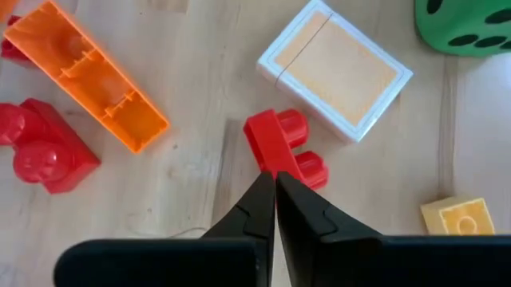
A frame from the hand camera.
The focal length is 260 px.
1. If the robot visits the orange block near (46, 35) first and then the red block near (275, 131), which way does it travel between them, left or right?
right
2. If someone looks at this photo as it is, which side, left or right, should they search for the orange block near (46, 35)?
left
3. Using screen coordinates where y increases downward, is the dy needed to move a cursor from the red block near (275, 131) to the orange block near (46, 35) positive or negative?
negative
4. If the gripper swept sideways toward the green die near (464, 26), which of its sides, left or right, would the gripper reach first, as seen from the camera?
left
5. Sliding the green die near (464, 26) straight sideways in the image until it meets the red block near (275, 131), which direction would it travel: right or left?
left
